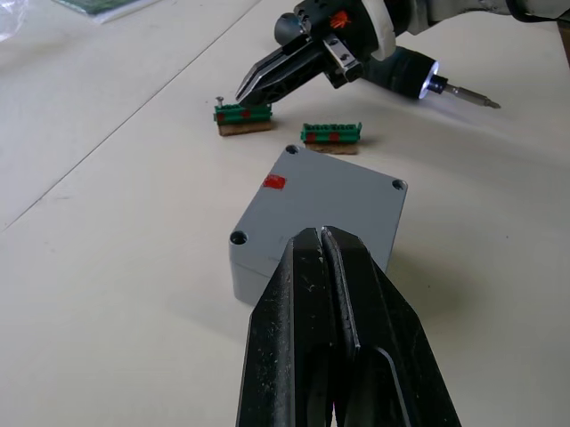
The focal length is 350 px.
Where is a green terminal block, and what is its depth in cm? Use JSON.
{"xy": [313, 133], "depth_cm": 27.8}
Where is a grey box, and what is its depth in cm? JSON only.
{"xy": [312, 189], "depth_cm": 18.6}
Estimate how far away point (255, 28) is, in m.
0.41
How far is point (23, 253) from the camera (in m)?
0.21
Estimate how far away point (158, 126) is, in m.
0.29
